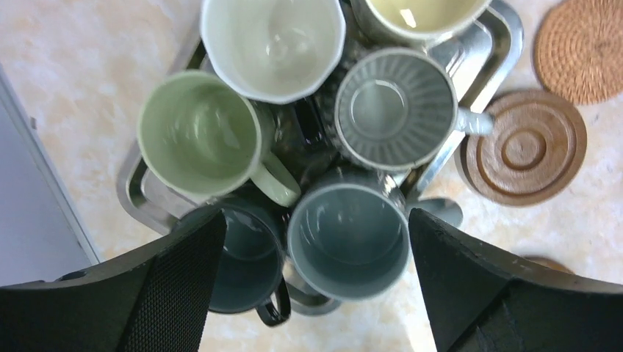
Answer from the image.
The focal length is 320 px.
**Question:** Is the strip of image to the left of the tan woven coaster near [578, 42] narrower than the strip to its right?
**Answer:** no

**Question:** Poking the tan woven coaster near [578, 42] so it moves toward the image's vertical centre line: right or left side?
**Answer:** right

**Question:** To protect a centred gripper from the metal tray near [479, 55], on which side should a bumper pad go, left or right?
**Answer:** right

